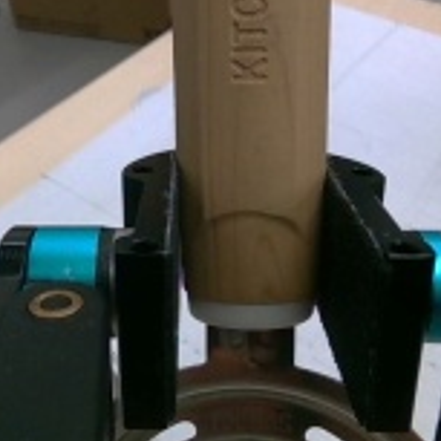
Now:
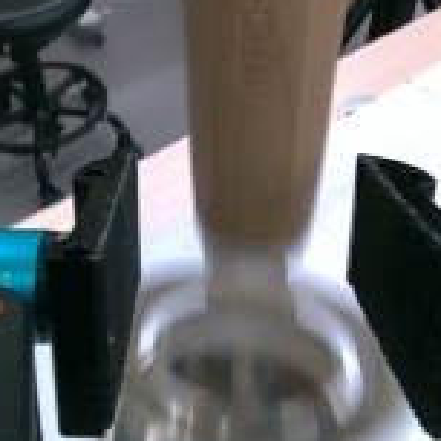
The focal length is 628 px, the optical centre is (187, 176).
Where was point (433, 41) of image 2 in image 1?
hidden
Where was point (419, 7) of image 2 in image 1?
hidden
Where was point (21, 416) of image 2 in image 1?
on the gripper
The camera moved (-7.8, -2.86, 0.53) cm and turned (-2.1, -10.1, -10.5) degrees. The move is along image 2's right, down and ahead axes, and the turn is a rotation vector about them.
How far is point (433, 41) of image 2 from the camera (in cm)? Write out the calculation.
Same point in image 1: hidden, so can't triangulate
Estimated depth ≈ 67.2 cm
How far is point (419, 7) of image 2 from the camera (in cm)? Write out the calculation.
Same point in image 1: hidden, so can't triangulate
Estimated depth ≈ 158.5 cm
